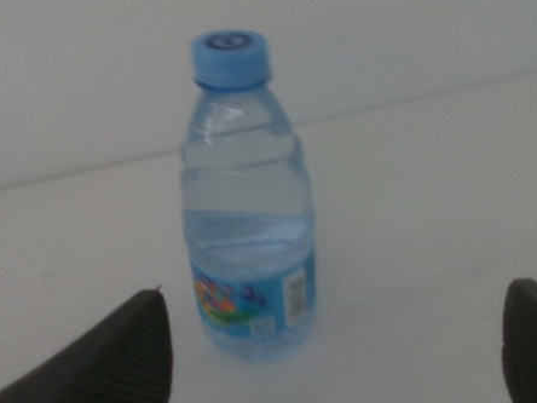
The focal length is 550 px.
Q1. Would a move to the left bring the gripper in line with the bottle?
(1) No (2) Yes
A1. (2) Yes

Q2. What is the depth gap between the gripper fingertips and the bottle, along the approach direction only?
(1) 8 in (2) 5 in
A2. (2) 5 in

